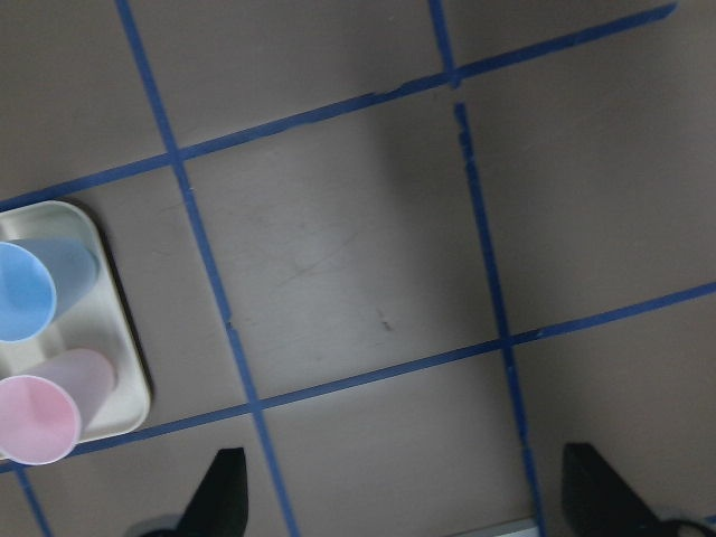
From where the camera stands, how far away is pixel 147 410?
1.546 ft

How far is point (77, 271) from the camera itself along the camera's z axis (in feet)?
1.355

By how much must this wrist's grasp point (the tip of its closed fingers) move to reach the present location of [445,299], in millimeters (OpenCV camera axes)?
(65, -31, 313)

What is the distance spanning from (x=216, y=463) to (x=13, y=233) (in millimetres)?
404

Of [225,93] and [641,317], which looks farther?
[641,317]

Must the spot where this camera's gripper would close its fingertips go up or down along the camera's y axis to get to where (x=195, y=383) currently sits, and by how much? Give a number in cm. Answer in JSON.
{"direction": "down", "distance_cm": 4.7}

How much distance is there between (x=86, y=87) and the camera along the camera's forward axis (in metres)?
0.421

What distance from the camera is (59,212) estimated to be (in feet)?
1.450

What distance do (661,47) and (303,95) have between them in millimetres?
302

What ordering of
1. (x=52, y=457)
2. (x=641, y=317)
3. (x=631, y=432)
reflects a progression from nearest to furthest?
(x=52, y=457)
(x=641, y=317)
(x=631, y=432)

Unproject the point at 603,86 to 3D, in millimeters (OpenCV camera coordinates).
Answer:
(205, -156, 438)

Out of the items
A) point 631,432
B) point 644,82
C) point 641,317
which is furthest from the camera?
point 631,432

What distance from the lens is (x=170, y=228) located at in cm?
44.9

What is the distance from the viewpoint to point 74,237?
44.6 centimetres

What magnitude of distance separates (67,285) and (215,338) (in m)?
0.129

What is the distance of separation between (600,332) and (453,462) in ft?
0.613

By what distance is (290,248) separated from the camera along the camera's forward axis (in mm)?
456

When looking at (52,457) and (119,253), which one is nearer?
(52,457)

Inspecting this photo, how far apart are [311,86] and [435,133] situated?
111 mm

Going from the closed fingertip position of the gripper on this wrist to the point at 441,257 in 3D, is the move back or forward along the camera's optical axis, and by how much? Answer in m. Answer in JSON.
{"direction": "forward", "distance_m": 0.304}

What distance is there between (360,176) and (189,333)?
20.9 cm

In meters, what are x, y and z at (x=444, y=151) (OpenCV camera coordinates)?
(0.072, -0.102, 0.444)

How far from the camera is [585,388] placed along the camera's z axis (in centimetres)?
49.9

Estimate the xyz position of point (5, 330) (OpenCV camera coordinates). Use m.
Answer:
(-0.275, 0.046, 0.399)

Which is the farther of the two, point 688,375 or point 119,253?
point 688,375

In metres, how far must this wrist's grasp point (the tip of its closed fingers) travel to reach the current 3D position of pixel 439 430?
0.357

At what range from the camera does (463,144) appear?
0.439 m
